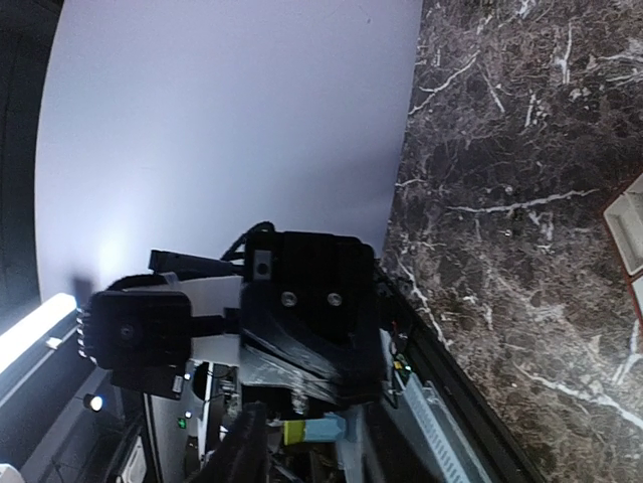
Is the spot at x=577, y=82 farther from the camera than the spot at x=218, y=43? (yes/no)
no

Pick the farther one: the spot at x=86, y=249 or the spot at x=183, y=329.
Looks like the spot at x=86, y=249.

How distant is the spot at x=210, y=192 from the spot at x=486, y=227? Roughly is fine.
That's roughly 59 centimeters.

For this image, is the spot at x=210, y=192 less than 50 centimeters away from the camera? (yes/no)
no

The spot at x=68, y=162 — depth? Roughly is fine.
71 centimeters, roughly.

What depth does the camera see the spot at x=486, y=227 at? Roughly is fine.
The spot at x=486, y=227 sits about 38 centimeters away.

